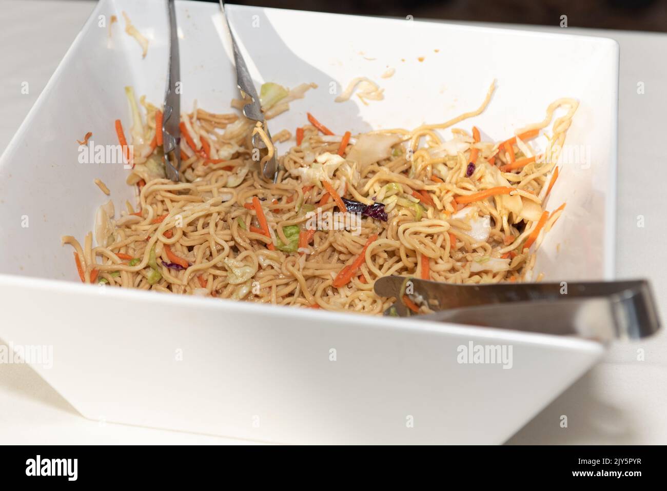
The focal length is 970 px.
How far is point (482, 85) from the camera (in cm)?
80.3
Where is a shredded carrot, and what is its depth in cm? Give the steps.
Position in the image: (484, 194)
Opposite edges: (455, 201), (513, 188)
Size in pixels = √((513 - 455)² + (201 - 188)²) = 59 px
Actual size ≈ 4.7 cm
Distance = focal length × actual size / size in pixels = 970 × 4.7 / 59 = 77.3 cm
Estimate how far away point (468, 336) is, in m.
0.562
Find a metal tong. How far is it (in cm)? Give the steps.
Position in the image: (532, 306)
Opposite edges: (376, 292), (656, 314)
Size in pixels = √((656 - 376)² + (314 - 292)²) = 281 px
Actual size ≈ 16.6 cm
Distance = focal length × actual size / size in pixels = 970 × 16.6 / 281 = 57.3 cm
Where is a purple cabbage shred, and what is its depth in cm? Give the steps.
Position in the image: (367, 209)
Opposite edges: (342, 201), (387, 217)
Size in pixels = √((387 - 342)² + (217 - 201)²) = 48 px
Actual size ≈ 3.8 cm
Distance = focal length × actual size / size in pixels = 970 × 3.8 / 48 = 76.8 cm
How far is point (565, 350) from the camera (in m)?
0.561
